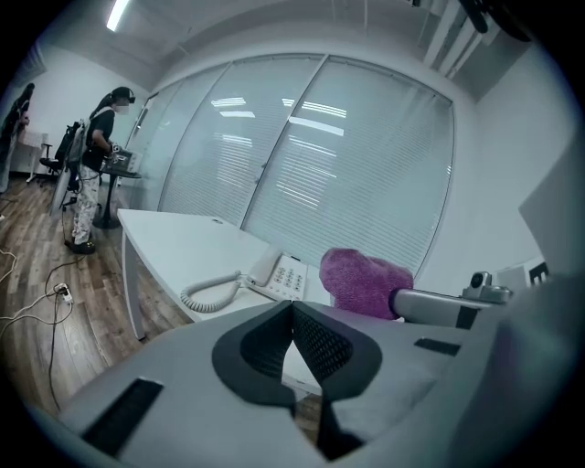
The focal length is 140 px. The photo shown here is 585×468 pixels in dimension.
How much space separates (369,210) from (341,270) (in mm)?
690

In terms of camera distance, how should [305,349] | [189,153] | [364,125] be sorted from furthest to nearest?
1. [189,153]
2. [364,125]
3. [305,349]

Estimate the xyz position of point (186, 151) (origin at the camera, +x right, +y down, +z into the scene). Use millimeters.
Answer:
(-1020, -795, 1014)

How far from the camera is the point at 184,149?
1022 millimetres

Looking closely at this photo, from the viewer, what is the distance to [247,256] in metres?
0.527

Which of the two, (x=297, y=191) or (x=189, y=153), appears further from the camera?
(x=189, y=153)

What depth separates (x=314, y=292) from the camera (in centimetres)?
47.7

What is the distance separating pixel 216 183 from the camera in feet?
2.993

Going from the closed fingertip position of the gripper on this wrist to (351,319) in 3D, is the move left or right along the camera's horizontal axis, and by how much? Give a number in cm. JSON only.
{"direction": "right", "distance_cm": 3.0}

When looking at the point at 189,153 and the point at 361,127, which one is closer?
the point at 361,127

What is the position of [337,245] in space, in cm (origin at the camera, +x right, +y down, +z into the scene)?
(24.9, 6.4, 73.5)

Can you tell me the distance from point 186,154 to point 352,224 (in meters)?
1.525

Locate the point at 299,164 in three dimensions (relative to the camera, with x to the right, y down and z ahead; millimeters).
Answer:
(42, -412, 772)

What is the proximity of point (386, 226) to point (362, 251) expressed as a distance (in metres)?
0.193

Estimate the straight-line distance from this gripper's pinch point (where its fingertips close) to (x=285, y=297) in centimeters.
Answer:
24.8

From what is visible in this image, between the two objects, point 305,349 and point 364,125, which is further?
point 364,125

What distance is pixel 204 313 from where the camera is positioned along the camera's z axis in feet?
0.671

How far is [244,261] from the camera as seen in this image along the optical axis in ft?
1.554

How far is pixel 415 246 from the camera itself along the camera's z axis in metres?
0.626

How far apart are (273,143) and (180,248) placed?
0.775m

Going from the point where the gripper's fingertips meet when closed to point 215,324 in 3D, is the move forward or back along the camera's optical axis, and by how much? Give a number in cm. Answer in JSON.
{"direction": "back", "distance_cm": 4.3}

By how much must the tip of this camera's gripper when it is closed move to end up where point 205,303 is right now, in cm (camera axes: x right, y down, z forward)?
(-17.7, 8.2, 11.6)

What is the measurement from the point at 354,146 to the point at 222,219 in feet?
3.119

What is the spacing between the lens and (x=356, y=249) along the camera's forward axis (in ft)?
2.327

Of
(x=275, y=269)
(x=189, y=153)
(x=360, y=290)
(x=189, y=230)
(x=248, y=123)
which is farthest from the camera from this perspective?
(x=189, y=153)

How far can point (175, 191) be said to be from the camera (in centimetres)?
105.0

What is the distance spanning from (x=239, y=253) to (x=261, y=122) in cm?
92.1
